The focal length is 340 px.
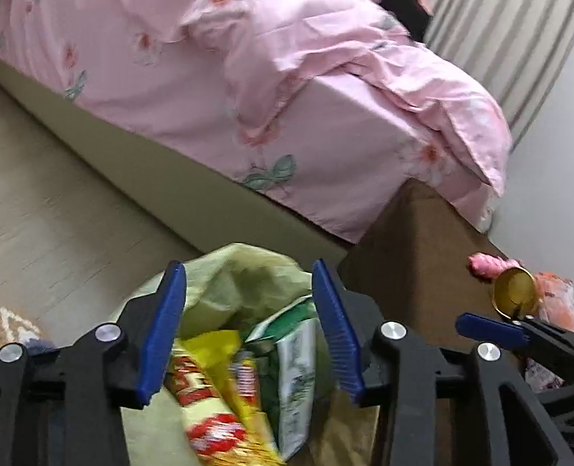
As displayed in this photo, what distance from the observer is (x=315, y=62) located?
51.1 cm

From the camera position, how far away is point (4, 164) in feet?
2.39

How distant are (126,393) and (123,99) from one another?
2.556 ft

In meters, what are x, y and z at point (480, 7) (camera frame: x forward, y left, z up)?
(1.510, -1.302, 1.344)

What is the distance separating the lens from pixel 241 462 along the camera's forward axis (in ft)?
0.50

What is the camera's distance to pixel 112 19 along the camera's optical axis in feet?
1.87

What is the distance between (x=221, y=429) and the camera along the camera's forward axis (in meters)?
0.17

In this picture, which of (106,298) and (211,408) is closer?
(211,408)

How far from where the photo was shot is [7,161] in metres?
0.74

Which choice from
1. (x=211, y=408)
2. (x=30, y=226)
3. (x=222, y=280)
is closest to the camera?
(x=211, y=408)

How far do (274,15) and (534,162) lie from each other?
1873 mm

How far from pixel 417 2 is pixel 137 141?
793 mm

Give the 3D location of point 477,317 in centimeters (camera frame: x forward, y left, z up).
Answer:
(20.9, -13.8, -6.4)

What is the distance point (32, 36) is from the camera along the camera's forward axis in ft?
2.23

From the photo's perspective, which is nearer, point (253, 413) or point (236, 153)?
point (253, 413)

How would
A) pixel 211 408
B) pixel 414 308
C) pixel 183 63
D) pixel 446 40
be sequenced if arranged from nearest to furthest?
pixel 211 408 < pixel 414 308 < pixel 183 63 < pixel 446 40

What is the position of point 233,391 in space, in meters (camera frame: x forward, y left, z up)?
(0.206, 0.032, -0.108)

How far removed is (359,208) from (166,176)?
17.57 inches

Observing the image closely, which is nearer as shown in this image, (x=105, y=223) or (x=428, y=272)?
(x=428, y=272)

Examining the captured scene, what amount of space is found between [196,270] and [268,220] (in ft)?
1.52

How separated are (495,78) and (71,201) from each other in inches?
93.06

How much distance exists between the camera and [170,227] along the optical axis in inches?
33.00

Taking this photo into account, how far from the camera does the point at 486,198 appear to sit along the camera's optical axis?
544 mm
